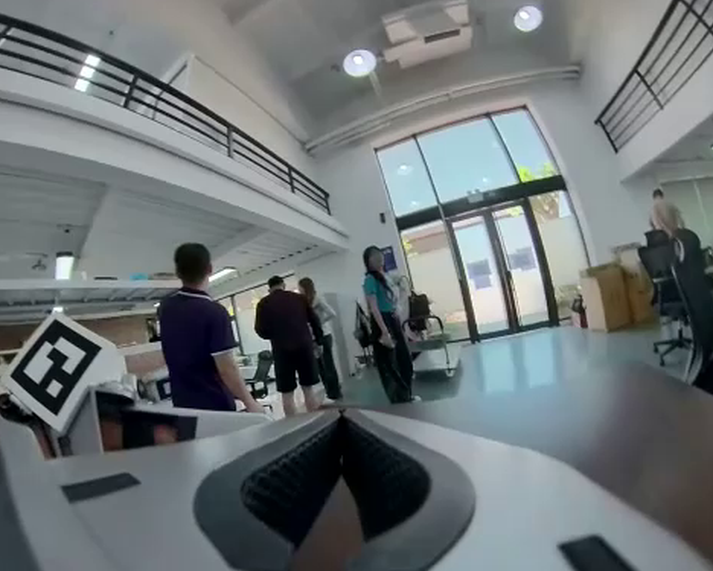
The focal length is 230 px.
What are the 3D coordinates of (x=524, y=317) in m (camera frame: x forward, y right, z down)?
(3.846, 3.216, 0.578)

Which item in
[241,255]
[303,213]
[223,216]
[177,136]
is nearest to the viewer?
[177,136]

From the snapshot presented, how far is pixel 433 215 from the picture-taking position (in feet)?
14.506

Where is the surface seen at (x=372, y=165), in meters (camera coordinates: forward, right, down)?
(4.620, 0.361, -2.574)

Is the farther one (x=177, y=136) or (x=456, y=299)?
(x=456, y=299)

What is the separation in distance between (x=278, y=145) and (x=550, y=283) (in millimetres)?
5653

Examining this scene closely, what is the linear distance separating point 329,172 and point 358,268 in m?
2.334

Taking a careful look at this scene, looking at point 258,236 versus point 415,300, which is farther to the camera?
point 415,300

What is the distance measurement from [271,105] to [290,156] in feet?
3.360

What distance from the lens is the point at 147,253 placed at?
262.3cm

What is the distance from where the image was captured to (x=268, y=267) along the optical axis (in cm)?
529.9

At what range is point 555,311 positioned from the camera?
360.3 centimetres

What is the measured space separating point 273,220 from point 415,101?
12.557ft

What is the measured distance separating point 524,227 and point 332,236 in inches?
145.76

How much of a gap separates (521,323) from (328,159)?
5353 millimetres

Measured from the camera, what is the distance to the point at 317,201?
4474 millimetres

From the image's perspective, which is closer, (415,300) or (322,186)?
(415,300)

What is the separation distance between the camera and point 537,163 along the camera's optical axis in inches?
147.06

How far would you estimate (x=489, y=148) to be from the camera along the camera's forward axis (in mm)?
4082

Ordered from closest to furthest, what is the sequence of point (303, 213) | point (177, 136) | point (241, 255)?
point (177, 136) → point (303, 213) → point (241, 255)

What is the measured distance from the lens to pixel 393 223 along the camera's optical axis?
4.439 metres

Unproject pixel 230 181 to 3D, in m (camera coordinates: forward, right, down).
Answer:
(2.047, -1.266, -1.073)

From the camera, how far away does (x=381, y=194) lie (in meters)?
4.539
